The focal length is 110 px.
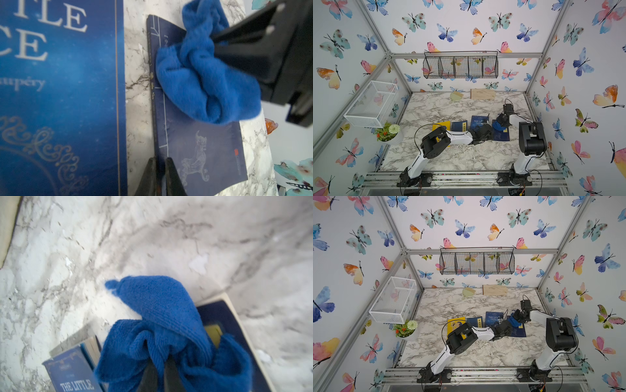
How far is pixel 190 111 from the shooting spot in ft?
0.342

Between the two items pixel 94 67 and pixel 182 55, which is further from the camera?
pixel 182 55

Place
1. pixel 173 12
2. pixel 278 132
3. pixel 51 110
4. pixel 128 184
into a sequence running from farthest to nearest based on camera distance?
1. pixel 278 132
2. pixel 173 12
3. pixel 128 184
4. pixel 51 110

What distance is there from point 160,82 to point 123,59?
0.121 feet

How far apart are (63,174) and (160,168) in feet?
0.217

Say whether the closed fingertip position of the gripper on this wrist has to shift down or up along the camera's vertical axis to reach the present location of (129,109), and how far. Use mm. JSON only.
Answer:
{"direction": "up", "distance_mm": 43}

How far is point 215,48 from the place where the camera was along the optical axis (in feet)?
0.332

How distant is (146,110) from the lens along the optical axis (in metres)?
0.102

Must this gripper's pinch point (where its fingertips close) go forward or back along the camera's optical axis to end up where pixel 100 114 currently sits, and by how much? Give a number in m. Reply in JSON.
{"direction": "back", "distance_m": 0.022}

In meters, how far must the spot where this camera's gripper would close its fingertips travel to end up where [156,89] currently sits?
0.060

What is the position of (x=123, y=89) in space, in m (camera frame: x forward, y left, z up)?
(0.082, 0.025, 0.006)

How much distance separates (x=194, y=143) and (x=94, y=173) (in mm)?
95

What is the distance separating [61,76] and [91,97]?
1.9 cm

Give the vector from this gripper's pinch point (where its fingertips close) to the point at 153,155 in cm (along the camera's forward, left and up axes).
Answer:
(0.6, 0.4, 0.2)

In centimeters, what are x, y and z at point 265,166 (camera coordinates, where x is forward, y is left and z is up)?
(26.6, -26.4, -15.3)

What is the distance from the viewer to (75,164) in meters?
0.063

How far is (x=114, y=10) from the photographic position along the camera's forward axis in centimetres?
8.5

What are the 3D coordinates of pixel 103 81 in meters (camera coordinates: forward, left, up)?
(0.077, 0.038, 0.012)

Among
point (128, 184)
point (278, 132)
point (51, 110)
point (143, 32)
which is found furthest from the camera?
point (278, 132)

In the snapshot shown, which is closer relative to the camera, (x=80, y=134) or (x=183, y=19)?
(x=80, y=134)

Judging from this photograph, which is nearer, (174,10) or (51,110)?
(51,110)

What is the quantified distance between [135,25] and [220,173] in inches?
7.59

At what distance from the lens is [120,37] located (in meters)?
0.086

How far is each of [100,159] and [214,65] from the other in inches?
4.17

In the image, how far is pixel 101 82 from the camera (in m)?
0.076

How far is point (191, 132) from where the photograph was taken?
0.119 metres

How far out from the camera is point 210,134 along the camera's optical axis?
0.138m
